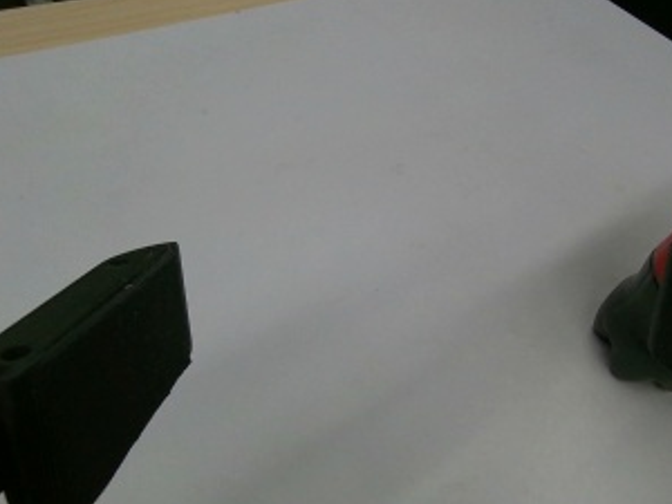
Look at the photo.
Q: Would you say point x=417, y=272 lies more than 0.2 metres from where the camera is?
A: yes
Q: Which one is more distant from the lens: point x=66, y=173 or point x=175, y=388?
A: My answer is point x=66, y=173.
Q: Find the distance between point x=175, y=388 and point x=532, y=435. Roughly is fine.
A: Looks like 0.17 metres.
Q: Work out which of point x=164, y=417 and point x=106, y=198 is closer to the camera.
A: point x=164, y=417
